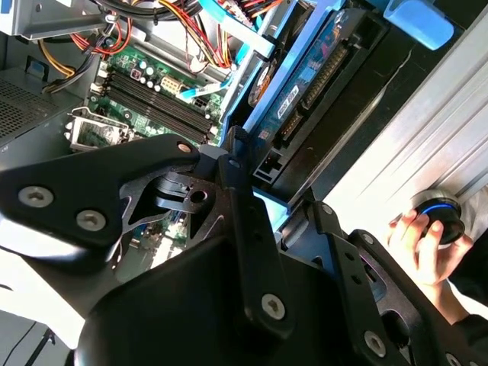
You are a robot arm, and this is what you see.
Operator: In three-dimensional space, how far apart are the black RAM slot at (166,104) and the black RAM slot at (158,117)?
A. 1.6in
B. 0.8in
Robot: B
